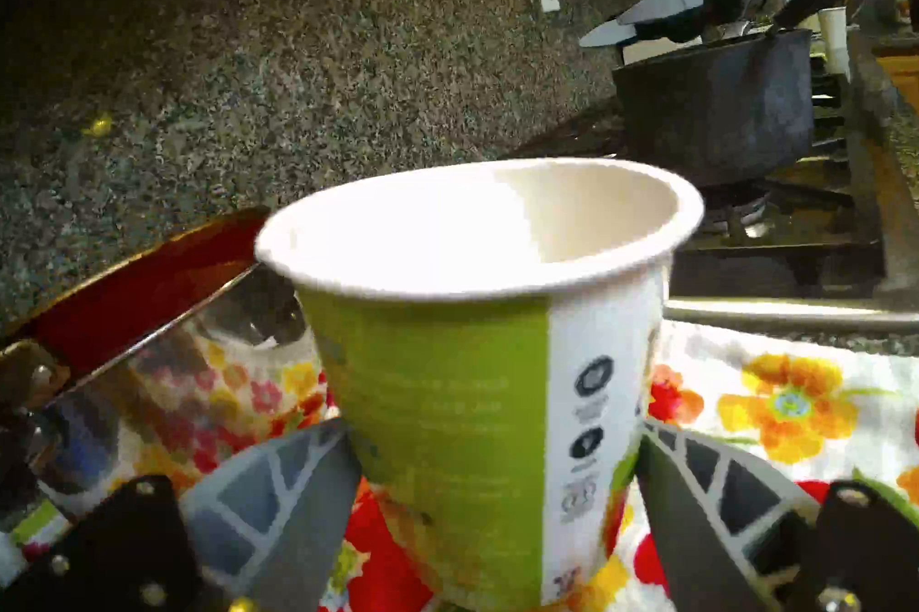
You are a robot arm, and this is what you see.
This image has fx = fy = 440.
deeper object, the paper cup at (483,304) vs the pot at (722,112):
the pot
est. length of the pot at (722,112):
13.3cm
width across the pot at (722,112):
9.5cm
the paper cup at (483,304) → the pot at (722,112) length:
29.7cm
